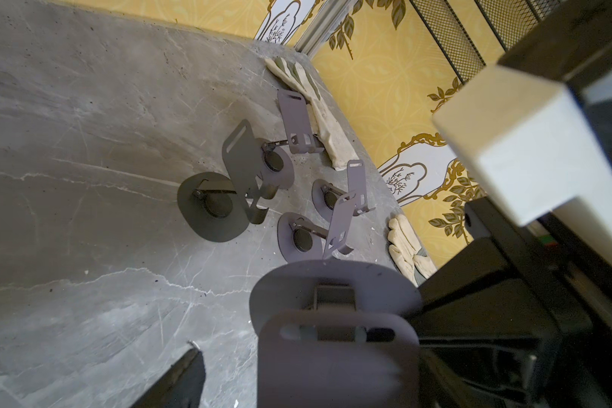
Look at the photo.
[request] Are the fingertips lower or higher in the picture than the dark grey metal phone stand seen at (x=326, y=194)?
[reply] lower
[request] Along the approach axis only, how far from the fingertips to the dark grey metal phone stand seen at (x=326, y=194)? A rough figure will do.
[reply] 36 cm
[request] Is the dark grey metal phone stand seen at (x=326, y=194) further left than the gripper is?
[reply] no
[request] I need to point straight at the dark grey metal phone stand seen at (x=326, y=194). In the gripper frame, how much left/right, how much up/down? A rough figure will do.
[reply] right by 4 cm and down by 8 cm
